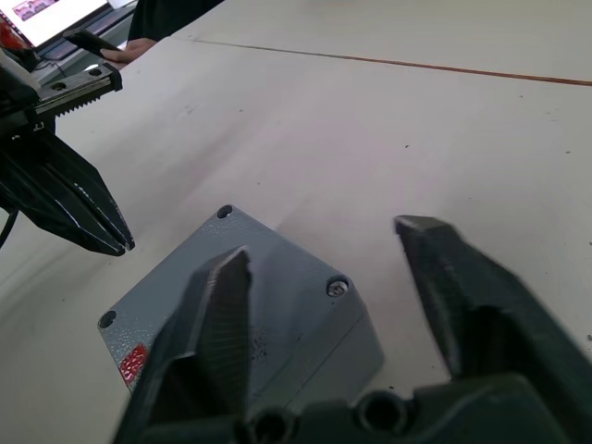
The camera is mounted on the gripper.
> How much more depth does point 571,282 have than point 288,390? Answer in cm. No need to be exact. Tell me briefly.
It's 3cm deeper.
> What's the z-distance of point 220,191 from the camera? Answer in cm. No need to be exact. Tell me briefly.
25cm or so.
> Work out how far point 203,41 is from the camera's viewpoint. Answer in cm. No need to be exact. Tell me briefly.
The depth is 50cm.
